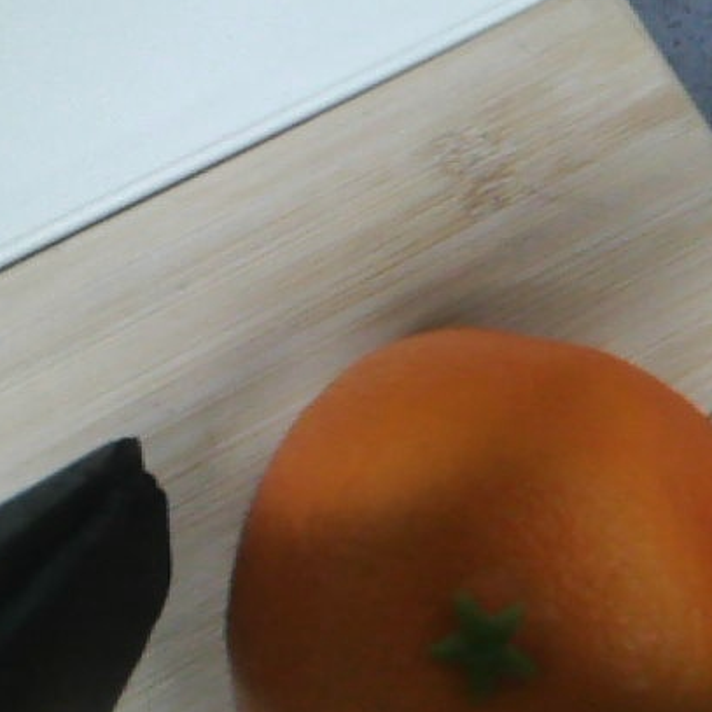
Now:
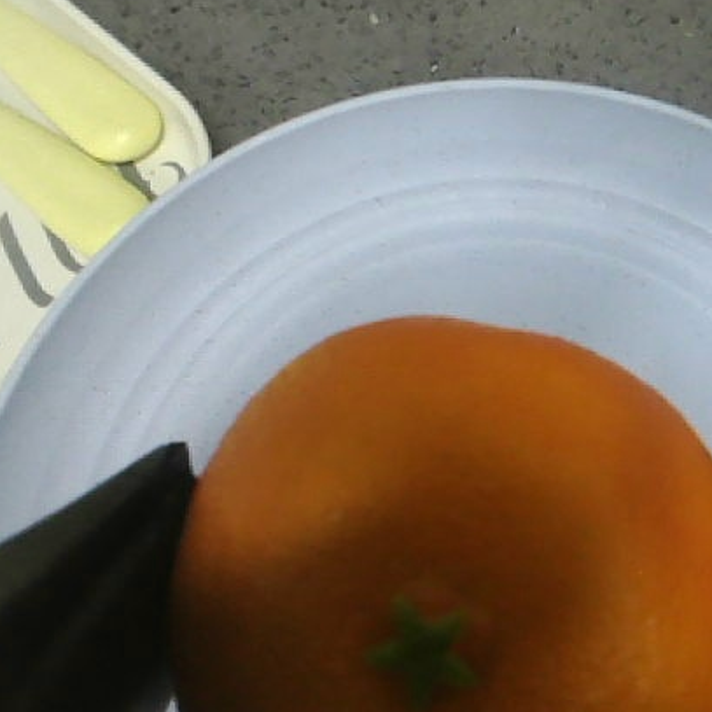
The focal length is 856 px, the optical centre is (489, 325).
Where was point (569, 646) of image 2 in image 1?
moved
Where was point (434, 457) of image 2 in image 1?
moved
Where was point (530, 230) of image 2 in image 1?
out of view
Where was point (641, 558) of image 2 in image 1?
moved
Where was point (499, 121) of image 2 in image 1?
out of view
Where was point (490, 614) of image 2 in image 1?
moved
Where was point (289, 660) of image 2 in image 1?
on the gripper
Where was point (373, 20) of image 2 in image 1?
out of view
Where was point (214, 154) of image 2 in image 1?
out of view
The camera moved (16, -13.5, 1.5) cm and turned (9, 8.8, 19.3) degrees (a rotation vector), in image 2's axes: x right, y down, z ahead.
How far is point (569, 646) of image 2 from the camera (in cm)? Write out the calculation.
Same point in image 1: it moved, so can't triangulate
Depth ≈ 7.6 cm
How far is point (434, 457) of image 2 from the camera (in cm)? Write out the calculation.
Same point in image 1: it moved, so can't triangulate
Depth ≈ 8.2 cm
